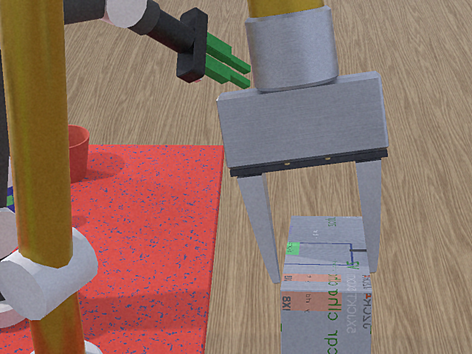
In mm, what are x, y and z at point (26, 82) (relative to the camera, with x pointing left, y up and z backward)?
(200, 90, -796)

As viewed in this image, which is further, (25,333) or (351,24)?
(351,24)

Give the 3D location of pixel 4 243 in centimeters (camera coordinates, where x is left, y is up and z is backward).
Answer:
(30.6, -8.8, -110.2)

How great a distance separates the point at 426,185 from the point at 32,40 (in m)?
2.622

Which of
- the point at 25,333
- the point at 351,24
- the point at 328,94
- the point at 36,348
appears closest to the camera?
the point at 328,94

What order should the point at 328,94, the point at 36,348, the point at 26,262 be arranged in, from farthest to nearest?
1. the point at 36,348
2. the point at 26,262
3. the point at 328,94

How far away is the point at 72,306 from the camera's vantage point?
97.7 cm

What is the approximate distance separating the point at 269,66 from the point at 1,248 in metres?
0.585

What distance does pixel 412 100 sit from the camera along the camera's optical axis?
3866 mm

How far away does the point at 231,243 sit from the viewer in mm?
2908

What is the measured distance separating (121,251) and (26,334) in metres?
0.218

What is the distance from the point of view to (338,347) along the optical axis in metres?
0.637

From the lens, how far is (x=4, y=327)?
1.150 m

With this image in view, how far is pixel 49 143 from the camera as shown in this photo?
2.752 feet

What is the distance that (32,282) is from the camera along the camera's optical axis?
3.006 feet

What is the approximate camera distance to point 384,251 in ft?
9.355

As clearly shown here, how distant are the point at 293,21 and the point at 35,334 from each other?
54.0cm

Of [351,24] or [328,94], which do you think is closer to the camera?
[328,94]

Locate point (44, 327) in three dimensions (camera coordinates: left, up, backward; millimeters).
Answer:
(223, -175, -973)

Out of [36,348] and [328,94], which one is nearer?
[328,94]

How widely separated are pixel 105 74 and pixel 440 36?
1827 mm

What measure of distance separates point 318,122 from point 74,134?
0.905 meters

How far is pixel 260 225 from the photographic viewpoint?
71.1 cm
